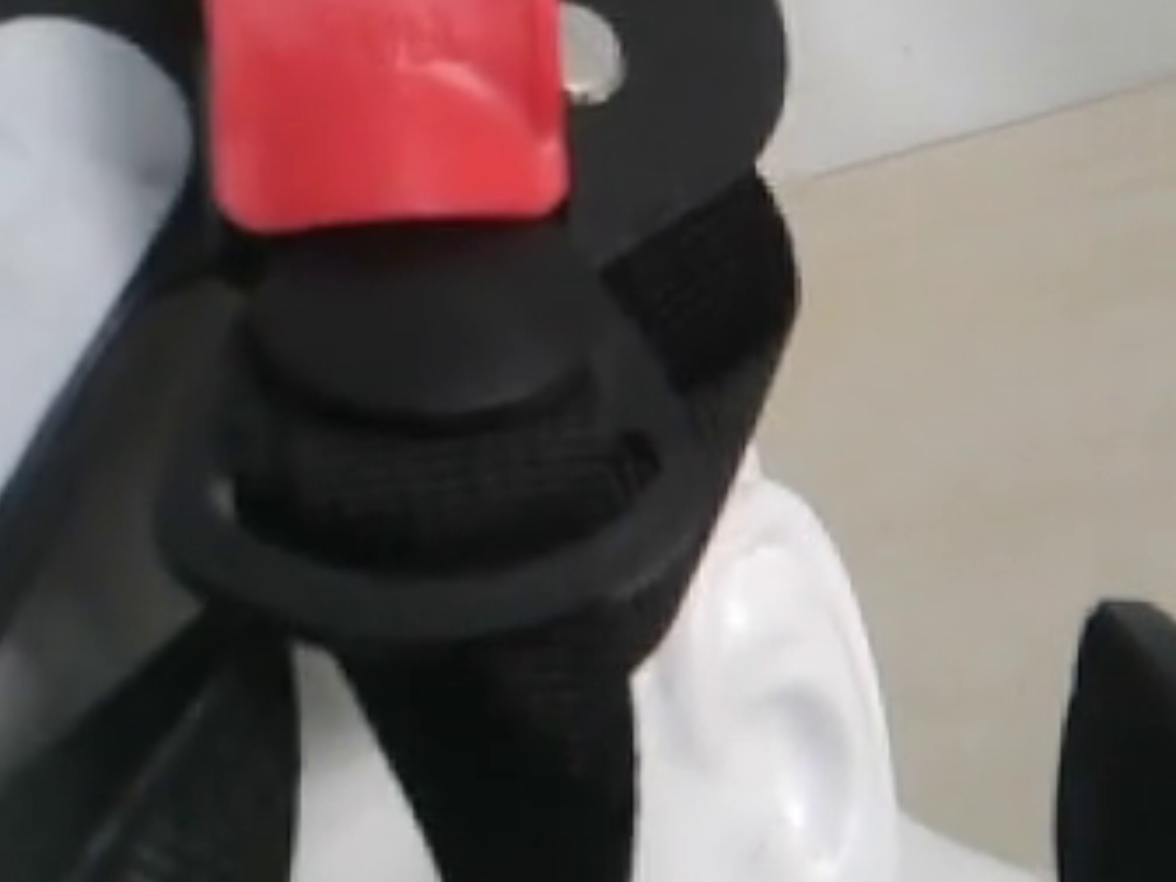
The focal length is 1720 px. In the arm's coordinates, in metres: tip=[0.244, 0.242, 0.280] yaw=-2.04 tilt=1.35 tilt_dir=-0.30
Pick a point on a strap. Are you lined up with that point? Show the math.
Strap: pixel (495, 785)
Where the gripper would land if lowered vertically: (686, 715)
Gap right in the picture ≈ -0.005 m
Gap up in the picture ≈ -0.012 m
Picture right, in the arm's axes = (cos(yaw), sin(yaw)) = (cos(-2.04), sin(-2.04)) = (-0.452, -0.892)
Picture up, in the arm's axes = (-sin(yaw), cos(yaw)) = (0.892, -0.452)
Move = gap right × picture right + gap up × picture up = -0.005 × (-0.452, -0.892) + (-0.012) × (0.892, -0.452) = (-0.008, 0.010) m
New position = tip + move = (0.244, 0.242) + (-0.008, 0.010) = (0.236, 0.252) m
Length of the move = √((-0.008)² + 0.010²) = 0.013 m
Lined up (within 0.02 m)? 0.013 < 0.02, so yes
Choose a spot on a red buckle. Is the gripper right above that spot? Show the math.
Red buckle: pixel (369, 15)
Where the gripper would land if lowered vertically: (686, 715)
Gap right in the picture ≈ 0.012 m (measured parallel to the ground, though from here the point appears left of the landing spot)
Gap up in the picture ≈ 0.015 m
Picture right, in the arm's axes = (cos(yaw), sin(yaw)) = (cos(-2.04), sin(-2.04)) = (-0.452, -0.892)
Picture up, in the arm's axes = (-sin(yaw), cos(yaw)) = (0.892, -0.452)
Move = gap right × picture right + gap up × picture up = 0.012 × (-0.452, -0.892) + 0.015 × (0.892, -0.452) = (0.008, -0.017) m
New position = tip + move = (0.244, 0.242) + (0.008, -0.017) = (0.252, 0.225) m
Length of the move = √(0.008² + (-0.017)²) = 0.019 m
Lined up (within 0.02 m)? 0.019 < 0.02, so yes
